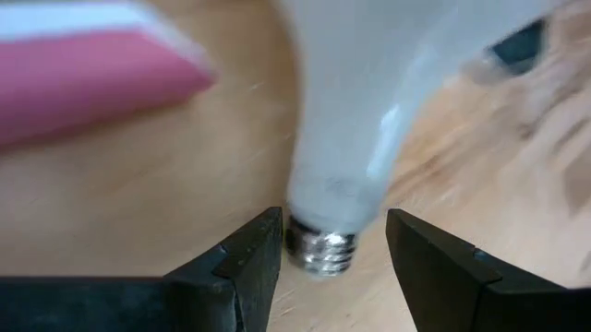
Please tell me the depth of the point at 88,180 as seen from the camera. Answer in mm.

83 mm

Which of these is closer to the viewer: the point at 39,258 or the point at 423,131?

the point at 39,258

I'd like to know the distance between the point at 222,157 and the point at 179,117. Answer in mm.

19 mm

From the camera, how far is the point at 179,117? Answer in mm.

96 mm

